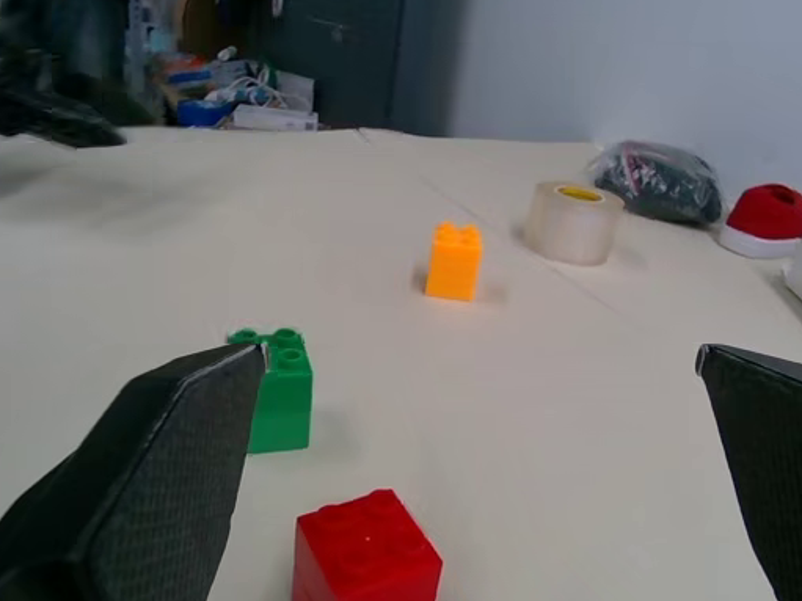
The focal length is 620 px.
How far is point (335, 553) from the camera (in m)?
0.17
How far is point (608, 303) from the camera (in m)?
0.44
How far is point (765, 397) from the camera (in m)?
0.08
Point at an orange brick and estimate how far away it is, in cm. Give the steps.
Location: (455, 264)
Endpoints: (449, 299), (461, 229)
Size in the image = sqrt((461 - 449)**2 + (299 - 229)**2) = 71 px
Real size ~ 4.6 cm
Depth = focal length * real size / size in the image = 620 * 4.6 / 71 = 40.2 cm
